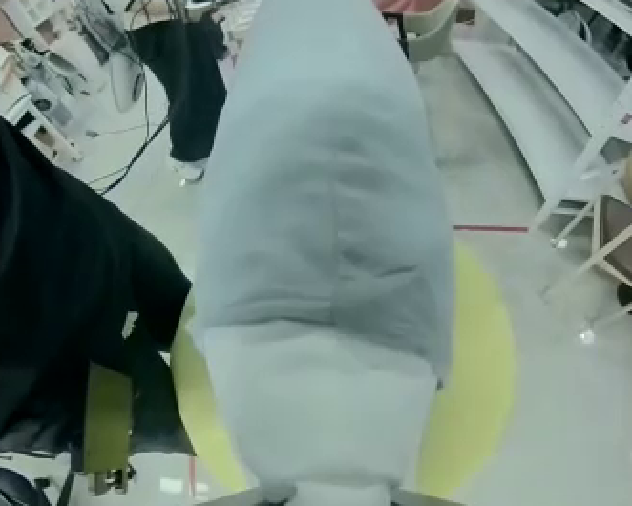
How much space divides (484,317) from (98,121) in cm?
384.5

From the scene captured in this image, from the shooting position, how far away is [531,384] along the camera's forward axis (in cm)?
95.0

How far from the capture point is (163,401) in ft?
1.300

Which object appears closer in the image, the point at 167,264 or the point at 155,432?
the point at 155,432

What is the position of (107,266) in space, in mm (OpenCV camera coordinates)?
(-248, 3, 311)

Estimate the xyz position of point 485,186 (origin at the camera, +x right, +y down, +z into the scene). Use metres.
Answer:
(0.947, -0.423, 1.542)

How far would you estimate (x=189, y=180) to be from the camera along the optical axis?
188.4 centimetres

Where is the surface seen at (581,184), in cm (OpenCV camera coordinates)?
(131.8, -44.2, 119.2)

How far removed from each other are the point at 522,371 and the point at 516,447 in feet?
1.080

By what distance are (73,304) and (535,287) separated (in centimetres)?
160.7

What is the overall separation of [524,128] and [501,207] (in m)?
0.579

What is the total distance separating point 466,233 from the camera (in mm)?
1386

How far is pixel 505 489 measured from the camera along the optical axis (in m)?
0.739

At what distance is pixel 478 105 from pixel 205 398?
2456 millimetres

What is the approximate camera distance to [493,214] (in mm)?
1431

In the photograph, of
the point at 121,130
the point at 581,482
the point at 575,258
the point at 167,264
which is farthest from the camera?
the point at 121,130

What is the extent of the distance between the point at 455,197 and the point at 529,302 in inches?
26.60

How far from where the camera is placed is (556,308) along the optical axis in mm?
1113

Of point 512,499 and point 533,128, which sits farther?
point 533,128

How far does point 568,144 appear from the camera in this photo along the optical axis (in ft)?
4.741

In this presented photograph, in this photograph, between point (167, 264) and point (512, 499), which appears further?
point (512, 499)

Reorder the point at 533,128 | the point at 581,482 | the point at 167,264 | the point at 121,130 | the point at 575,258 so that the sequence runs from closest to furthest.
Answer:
the point at 167,264, the point at 581,482, the point at 575,258, the point at 533,128, the point at 121,130

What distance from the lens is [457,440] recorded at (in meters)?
0.341
